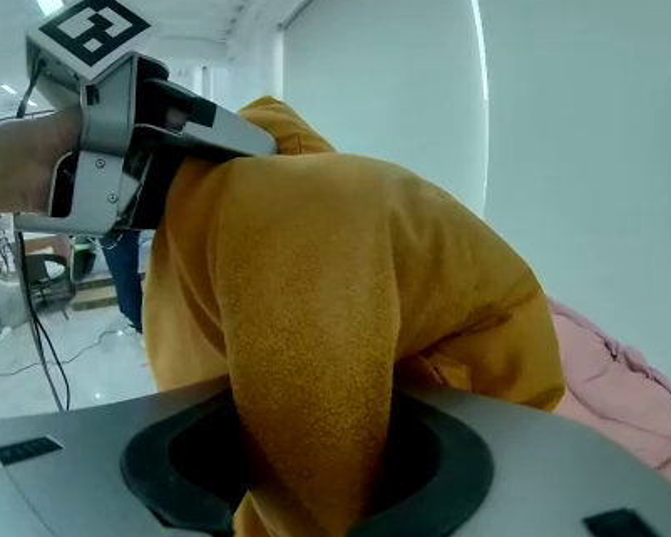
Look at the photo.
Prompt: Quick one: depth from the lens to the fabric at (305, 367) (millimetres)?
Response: around 76 millimetres

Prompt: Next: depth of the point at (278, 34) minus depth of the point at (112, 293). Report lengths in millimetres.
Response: around -327 millimetres

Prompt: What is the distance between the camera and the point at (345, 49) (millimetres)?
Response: around 1191 millimetres

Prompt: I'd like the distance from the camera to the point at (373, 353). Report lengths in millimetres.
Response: around 79 millimetres

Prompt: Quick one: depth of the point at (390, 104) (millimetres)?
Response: around 1081 millimetres

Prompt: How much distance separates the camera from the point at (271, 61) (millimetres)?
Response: around 1736 millimetres

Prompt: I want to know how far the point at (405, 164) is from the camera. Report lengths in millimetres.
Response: around 1121 millimetres

